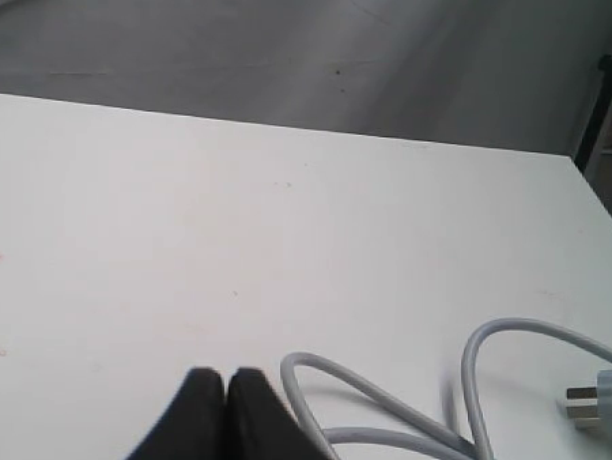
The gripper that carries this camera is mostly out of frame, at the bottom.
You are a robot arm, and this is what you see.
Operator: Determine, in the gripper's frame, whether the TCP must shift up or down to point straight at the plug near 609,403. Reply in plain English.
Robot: It's down.
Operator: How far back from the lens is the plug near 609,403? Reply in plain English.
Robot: It's 35.2 cm away.
